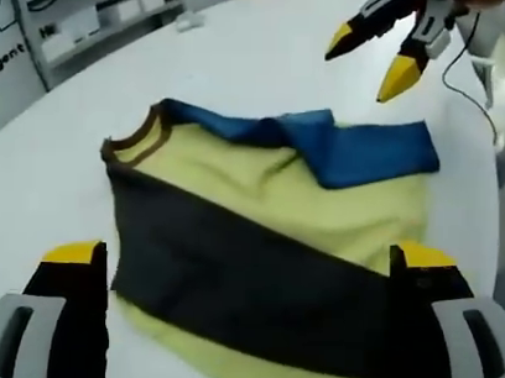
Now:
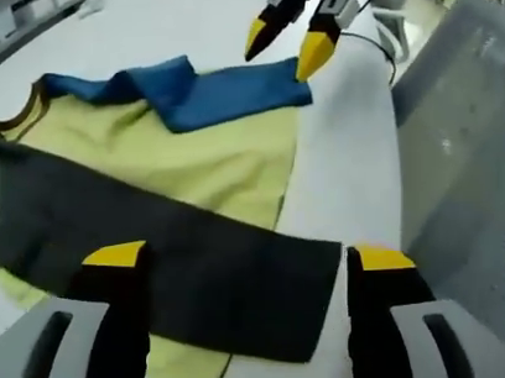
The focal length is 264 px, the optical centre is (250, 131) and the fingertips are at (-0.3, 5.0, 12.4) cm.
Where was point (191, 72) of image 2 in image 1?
[332, 124]
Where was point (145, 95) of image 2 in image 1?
[296, 146]
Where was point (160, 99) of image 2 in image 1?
[311, 152]
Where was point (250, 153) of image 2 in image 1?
[396, 219]
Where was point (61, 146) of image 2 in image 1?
[195, 183]
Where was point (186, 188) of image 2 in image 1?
[345, 248]
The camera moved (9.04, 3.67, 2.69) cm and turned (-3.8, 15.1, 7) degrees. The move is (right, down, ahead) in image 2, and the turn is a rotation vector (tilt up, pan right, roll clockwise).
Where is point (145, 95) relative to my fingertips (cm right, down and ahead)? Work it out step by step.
Same point in image 1: (296, 146)
Lens distortion: too large to triangulate
Estimated depth ~ 26.9 cm
Right of the camera ~ -11.4 cm
Down from the camera ~ -3.9 cm
Offset = (right, down, depth) - fingertips = (-11.4, -3.9, 26.9) - (-0.3, 5.0, 12.4) = (-11.1, -8.9, 14.5) cm
If I closed now, would that point be between the fingertips? no
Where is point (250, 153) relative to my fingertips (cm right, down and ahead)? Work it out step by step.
Same point in image 1: (396, 219)
Lens distortion: too large to triangulate
Estimated depth ~ 23.1 cm
Right of the camera = (x - centre x) * depth / focal length = (250 - 250) * 23.1 / 264 = 0.0 cm
Down from the camera = (y - centre y) * depth / focal length = (153 - 131) * 23.1 / 264 = 1.9 cm
Offset = (right, down, depth) - fingertips = (0.0, 1.9, 23.1) - (-0.3, 5.0, 12.4) = (0.3, -3.1, 10.7) cm
If I closed now, would that point be between the fingertips? no
